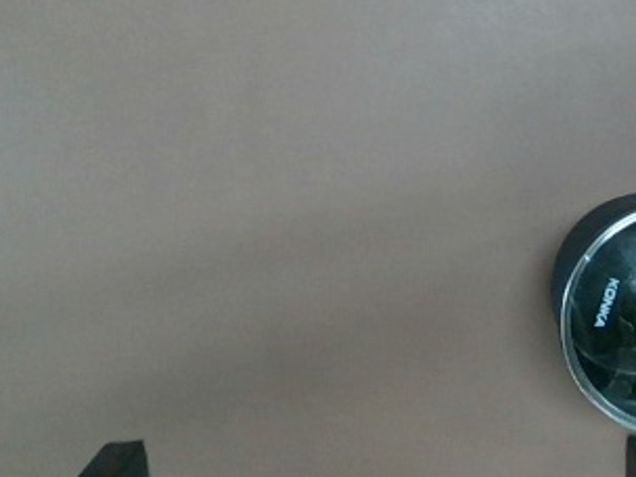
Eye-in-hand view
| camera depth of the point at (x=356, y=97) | 25 in |
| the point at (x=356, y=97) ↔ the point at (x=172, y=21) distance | 6 in |
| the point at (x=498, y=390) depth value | 26 in |
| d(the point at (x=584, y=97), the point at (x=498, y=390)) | 10 in |
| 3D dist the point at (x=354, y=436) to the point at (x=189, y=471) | 6 in |
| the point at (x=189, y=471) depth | 28 in |
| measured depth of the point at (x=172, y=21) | 26 in |
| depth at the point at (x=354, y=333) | 27 in |
